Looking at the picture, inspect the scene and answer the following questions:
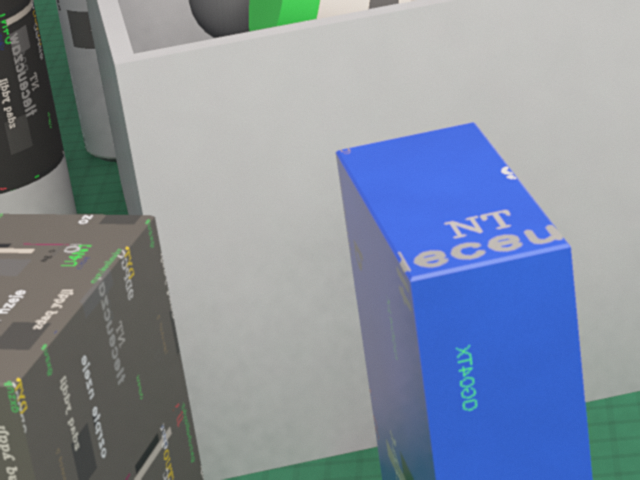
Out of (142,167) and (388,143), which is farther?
(142,167)

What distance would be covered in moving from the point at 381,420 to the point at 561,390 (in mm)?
95

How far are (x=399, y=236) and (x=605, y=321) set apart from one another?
0.251 m

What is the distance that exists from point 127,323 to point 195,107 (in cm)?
14.5

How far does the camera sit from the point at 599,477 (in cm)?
74.7

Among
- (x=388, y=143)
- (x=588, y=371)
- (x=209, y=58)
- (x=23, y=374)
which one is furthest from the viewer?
(x=588, y=371)

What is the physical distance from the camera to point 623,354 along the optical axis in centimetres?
79.0

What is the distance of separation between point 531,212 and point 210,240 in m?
0.211

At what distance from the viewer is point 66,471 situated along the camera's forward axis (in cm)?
55.5

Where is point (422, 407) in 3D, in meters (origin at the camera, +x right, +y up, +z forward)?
(0.027, -0.044, 0.549)

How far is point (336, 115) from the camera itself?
72.9cm

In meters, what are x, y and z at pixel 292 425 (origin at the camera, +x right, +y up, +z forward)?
(-0.010, -0.069, 0.777)

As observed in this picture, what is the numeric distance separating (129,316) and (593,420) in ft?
0.825

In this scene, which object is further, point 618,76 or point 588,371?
point 588,371

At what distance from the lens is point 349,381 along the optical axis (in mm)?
774

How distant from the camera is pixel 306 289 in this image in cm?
75.5

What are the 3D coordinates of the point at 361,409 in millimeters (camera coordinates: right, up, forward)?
(16, -64, 779)

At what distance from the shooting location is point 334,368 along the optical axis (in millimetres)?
770

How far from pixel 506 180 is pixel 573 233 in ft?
0.649

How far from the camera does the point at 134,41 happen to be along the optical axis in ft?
3.321

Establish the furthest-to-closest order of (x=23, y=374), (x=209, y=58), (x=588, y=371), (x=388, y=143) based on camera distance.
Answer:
(x=588, y=371) → (x=209, y=58) → (x=388, y=143) → (x=23, y=374)

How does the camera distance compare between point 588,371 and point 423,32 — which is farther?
point 588,371

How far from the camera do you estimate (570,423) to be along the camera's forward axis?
554 millimetres
